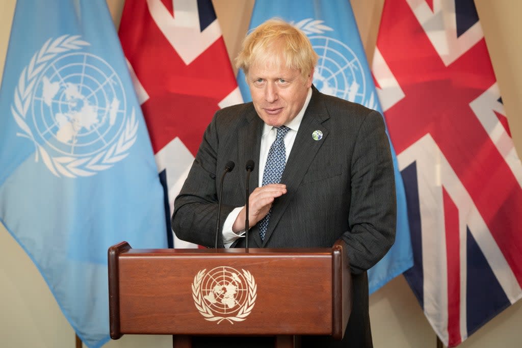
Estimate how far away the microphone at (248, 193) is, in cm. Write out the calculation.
Opposite edges: (249, 160), (247, 251)
True size parallel to the image plane ≈ 20.6 cm
Size in pixels = sqrt((249 - 247)^2 + (251 - 160)^2) = 91 px
Focal length ≈ 1320 px
Distance = focal length * true size / size in pixels = 1320 * 20.6 / 91 = 298.8 cm
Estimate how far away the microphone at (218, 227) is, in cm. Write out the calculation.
Opposite edges: (231, 161), (214, 247)
True size parallel to the image plane ≈ 20.1 cm
Size in pixels = sqrt((231 - 214)^2 + (247 - 161)^2) = 88 px
Distance = focal length * true size / size in pixels = 1320 * 20.1 / 88 = 301.5 cm
